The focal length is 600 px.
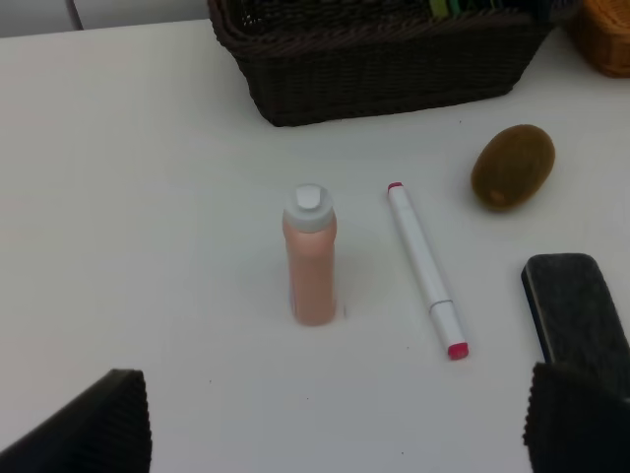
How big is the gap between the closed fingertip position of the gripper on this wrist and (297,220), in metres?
0.230

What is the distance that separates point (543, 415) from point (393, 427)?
289 mm

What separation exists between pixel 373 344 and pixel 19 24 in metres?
0.549

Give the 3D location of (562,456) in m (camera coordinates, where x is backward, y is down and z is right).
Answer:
(-0.107, 0.038, 0.043)

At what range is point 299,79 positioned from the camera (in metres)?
0.502

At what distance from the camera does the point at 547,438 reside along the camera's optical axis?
0.113m

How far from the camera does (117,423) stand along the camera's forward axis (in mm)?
106

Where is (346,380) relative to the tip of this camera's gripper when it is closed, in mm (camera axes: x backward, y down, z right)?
(-285, 66, 15)

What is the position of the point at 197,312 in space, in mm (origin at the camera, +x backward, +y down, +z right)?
(-440, 53, -90)

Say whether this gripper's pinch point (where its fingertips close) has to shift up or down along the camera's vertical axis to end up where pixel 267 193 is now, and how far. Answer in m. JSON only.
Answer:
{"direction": "up", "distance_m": 0.070}

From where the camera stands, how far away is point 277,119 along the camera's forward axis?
54.4cm

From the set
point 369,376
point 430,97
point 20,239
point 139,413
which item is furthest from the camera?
point 430,97

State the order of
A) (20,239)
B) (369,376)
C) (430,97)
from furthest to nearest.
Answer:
(430,97)
(20,239)
(369,376)

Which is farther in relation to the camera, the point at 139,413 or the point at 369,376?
the point at 369,376

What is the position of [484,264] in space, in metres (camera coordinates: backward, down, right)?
(-0.465, 0.019, 0.128)

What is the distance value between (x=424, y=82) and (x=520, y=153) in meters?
0.120

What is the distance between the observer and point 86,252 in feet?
1.547

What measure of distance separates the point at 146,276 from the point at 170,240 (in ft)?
0.119

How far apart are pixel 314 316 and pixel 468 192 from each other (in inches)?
7.16

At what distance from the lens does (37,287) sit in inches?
17.84

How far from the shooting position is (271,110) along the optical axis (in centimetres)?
53.4

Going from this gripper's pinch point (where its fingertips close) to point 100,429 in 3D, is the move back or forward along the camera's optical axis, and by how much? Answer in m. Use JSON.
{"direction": "back", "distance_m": 0.024}

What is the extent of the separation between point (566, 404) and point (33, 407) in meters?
0.383

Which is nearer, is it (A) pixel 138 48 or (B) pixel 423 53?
(B) pixel 423 53

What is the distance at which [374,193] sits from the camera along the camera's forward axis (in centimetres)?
50.8

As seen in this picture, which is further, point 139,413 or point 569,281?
point 569,281

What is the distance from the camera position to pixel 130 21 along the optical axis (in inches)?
26.89
